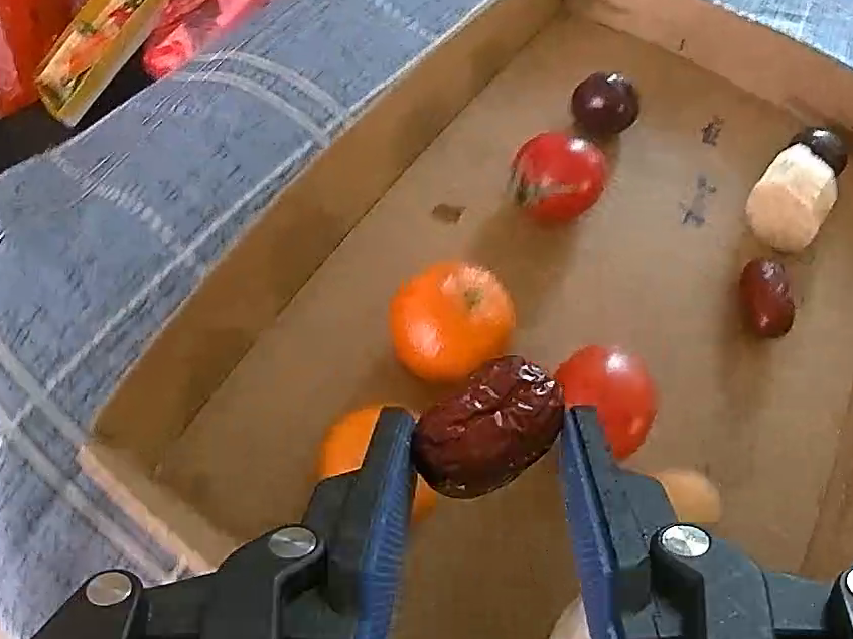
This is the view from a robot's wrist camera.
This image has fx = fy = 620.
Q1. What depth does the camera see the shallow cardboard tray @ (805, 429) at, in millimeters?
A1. 191 mm

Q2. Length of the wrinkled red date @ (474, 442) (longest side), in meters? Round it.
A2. 0.03 m

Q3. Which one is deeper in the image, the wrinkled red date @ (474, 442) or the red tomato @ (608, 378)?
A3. The red tomato

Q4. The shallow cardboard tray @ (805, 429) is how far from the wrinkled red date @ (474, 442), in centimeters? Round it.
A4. 14 cm

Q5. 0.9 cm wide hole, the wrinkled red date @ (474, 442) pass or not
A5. Nope

